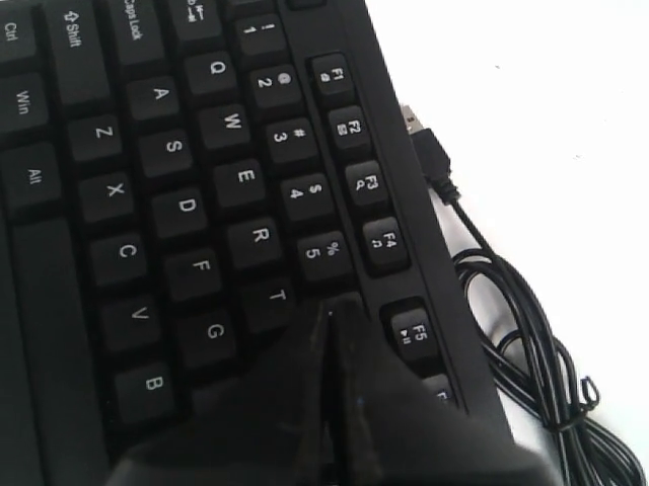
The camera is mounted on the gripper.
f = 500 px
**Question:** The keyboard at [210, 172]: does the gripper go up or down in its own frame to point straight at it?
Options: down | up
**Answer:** up

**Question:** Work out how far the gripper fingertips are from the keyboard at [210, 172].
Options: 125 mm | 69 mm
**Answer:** 69 mm

